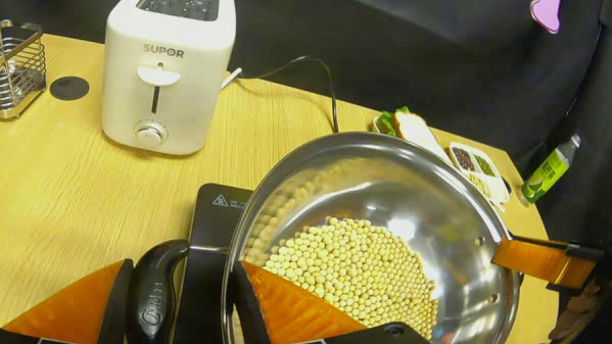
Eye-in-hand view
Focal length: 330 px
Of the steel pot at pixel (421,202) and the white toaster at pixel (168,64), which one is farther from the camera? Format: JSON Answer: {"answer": "steel pot"}
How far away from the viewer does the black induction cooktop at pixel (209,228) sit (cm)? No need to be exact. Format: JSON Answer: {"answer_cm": 24}
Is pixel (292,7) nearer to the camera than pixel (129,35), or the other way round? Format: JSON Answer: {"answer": "pixel (129,35)"}
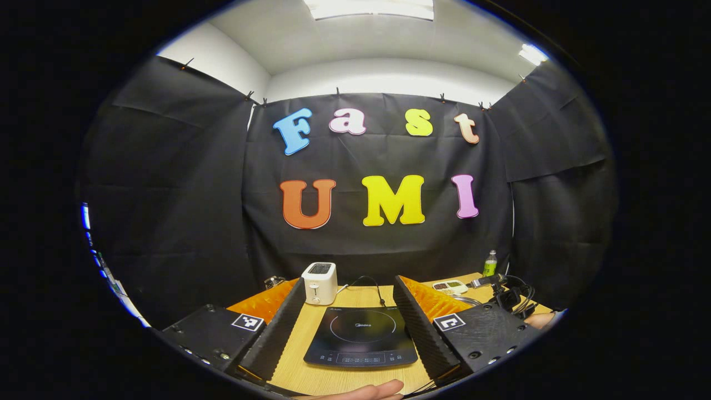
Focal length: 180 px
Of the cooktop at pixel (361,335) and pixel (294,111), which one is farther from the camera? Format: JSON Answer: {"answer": "pixel (294,111)"}
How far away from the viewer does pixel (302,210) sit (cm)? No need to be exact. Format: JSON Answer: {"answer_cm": 92}
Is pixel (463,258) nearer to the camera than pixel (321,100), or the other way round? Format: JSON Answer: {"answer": "pixel (463,258)"}
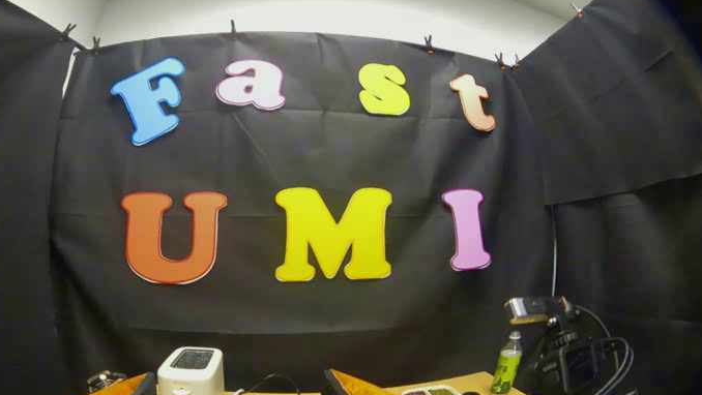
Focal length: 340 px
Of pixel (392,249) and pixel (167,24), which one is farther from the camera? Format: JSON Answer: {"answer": "pixel (167,24)"}
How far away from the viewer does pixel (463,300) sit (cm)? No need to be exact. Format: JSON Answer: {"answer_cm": 94}
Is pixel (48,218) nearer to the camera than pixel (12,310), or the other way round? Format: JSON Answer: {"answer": "pixel (12,310)"}
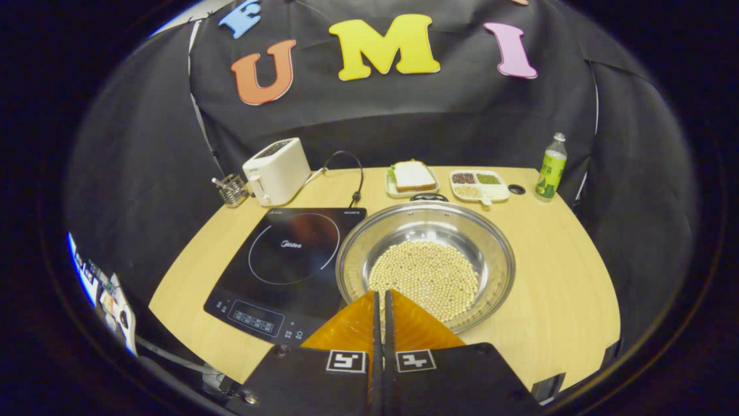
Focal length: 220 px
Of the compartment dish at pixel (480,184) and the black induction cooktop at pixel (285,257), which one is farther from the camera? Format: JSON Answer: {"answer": "compartment dish"}
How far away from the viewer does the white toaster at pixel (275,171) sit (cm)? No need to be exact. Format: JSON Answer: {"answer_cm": 55}
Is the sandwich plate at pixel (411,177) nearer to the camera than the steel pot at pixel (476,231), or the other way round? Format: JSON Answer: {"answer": "steel pot"}
